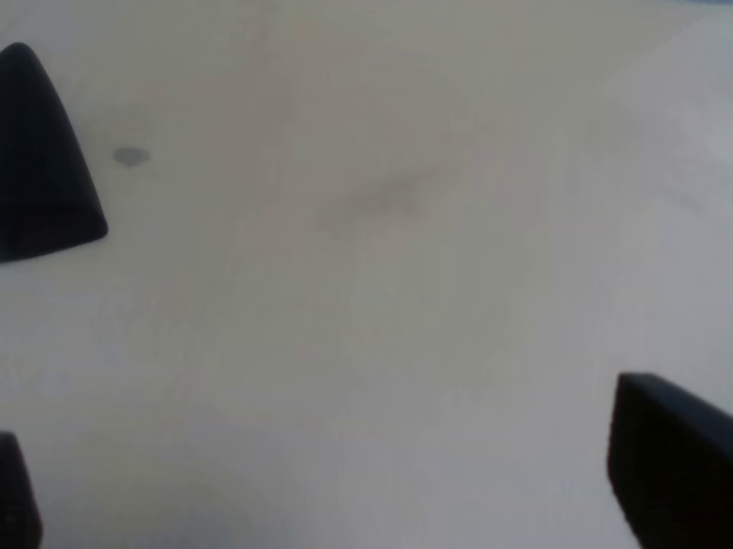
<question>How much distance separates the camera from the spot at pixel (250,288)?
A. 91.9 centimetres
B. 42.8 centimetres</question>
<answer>B</answer>
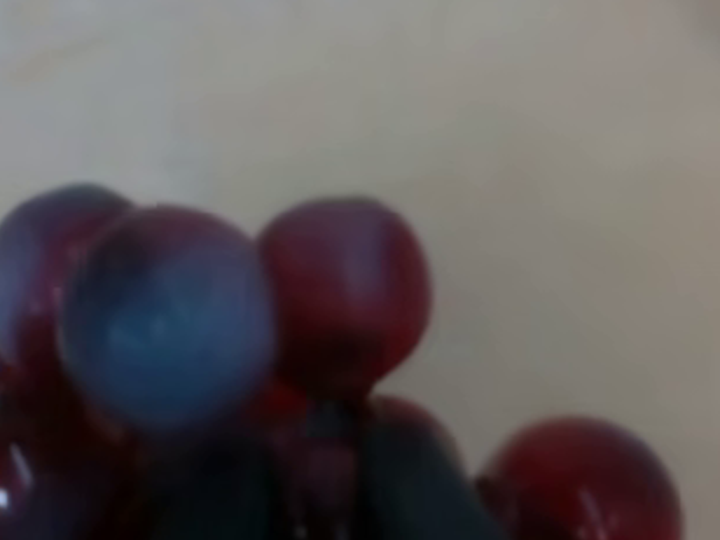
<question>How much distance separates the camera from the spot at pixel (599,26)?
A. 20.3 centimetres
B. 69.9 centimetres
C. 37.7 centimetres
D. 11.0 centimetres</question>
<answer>C</answer>
